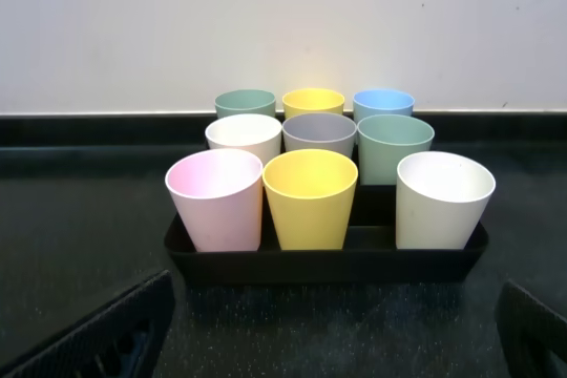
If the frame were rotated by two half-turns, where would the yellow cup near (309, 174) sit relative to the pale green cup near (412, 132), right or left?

Left

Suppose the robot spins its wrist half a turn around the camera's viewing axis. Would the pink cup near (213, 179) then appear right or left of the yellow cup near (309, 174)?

Right

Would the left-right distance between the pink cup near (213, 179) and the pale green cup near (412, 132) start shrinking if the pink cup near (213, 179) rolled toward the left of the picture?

No

